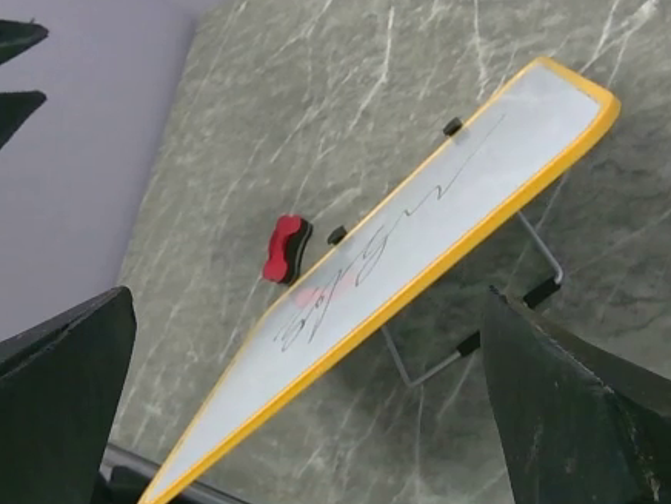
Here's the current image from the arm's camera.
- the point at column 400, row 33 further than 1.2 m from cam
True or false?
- False
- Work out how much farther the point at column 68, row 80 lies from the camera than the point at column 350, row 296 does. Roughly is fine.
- 0.55 m
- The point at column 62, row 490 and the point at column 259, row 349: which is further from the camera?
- The point at column 259, row 349
